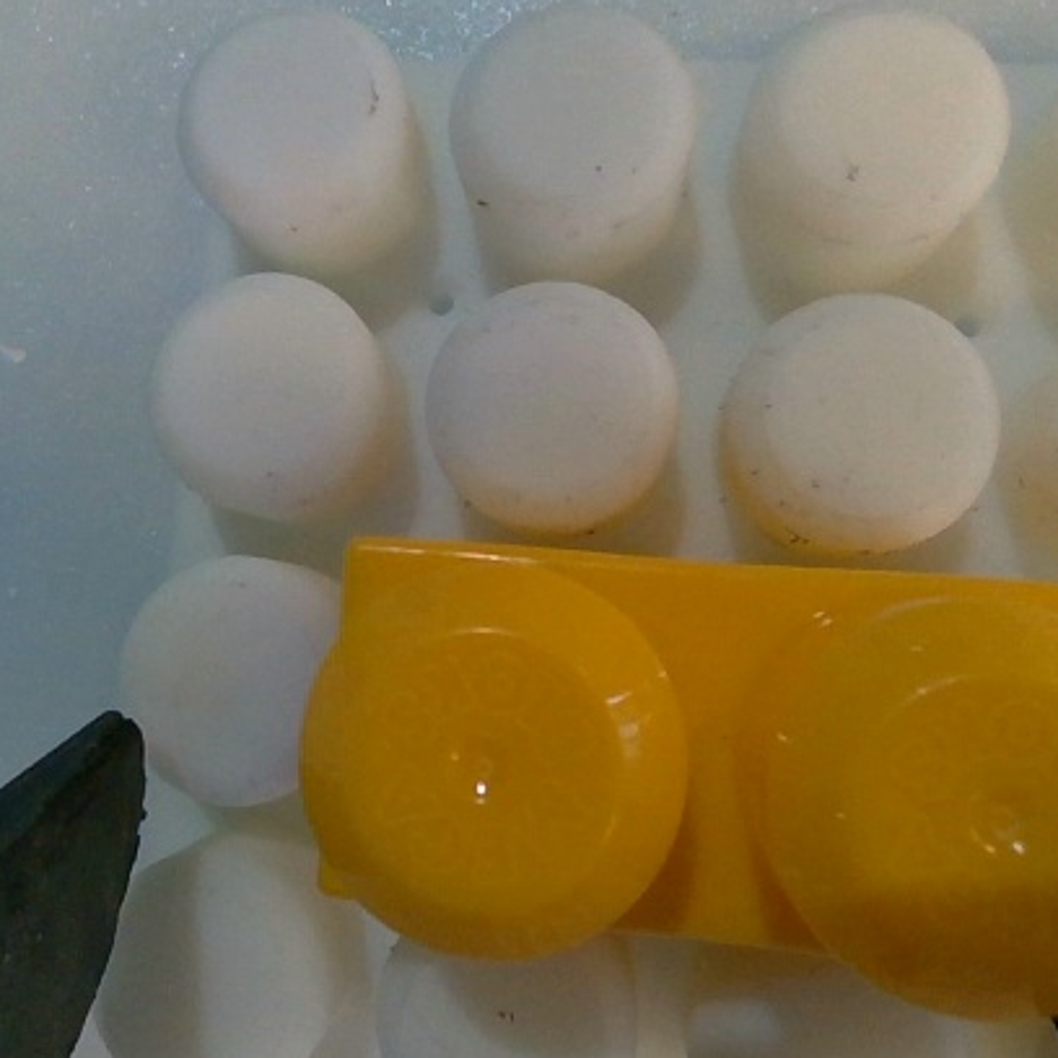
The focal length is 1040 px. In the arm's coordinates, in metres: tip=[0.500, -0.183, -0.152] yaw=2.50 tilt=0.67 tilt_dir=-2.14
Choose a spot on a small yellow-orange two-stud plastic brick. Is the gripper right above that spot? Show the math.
Small yellow-orange two-stud plastic brick: pixel (742, 779)
Spot straight below the gripper: (557, 759)
Error right in the picture ≈ 0.012 m
Error up in the picture ≈ 0.000 m
Picture right, in the arm's axes = (cos(yaw), sin(yaw)) = (cos(2.50), sin(2.50)) = (-0.801, 0.598)
Picture up, in the arm's axes = (-sin(yaw), cos(yaw)) = (-0.598, -0.801)
Move = error right · picture right + error up · picture up = 0.012 · (-0.801, 0.598) + 0.000 · (-0.598, -0.801) = (-0.010, 0.007) m
Target = tip + move = (0.500, -0.183) + (-0.010, 0.007) = (0.490, -0.176) m
Length of the move = √((-0.010)² + 0.007²) = 0.012 m
Lined up (within 0.02 m)? 0.012 < 0.02, so yes
